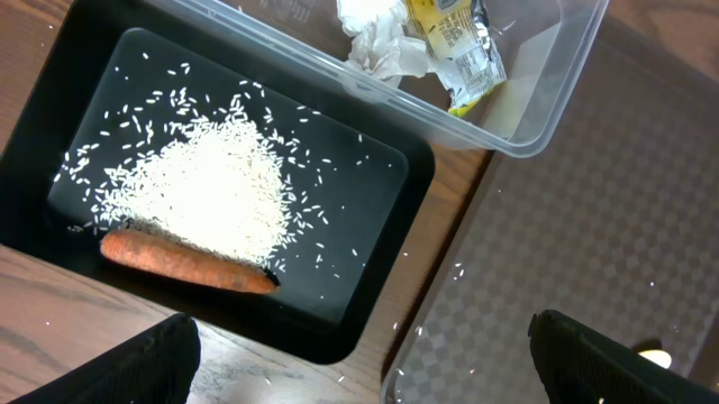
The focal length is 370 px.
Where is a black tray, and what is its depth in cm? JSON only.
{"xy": [308, 321], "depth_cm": 30.4}
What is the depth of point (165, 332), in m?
0.080
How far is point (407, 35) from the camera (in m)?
0.270
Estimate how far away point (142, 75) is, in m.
0.281
